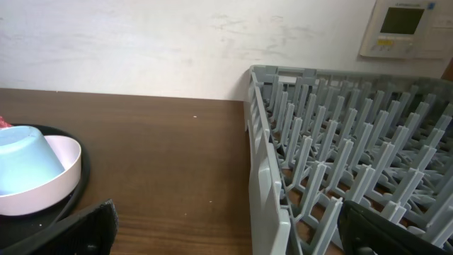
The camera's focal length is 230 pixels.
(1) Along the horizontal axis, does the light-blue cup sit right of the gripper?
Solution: Nope.
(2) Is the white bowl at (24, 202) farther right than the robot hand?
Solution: Nope.
